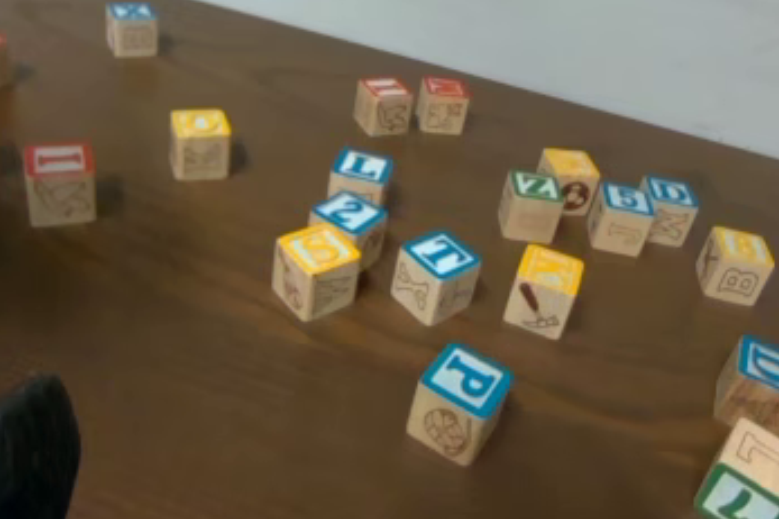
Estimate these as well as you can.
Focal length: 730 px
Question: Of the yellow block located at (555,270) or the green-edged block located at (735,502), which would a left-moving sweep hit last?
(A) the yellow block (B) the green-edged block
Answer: A

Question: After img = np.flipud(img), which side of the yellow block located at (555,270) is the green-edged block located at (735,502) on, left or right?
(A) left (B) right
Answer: B

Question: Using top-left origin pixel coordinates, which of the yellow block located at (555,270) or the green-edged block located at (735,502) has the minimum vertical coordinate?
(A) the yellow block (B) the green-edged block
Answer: A

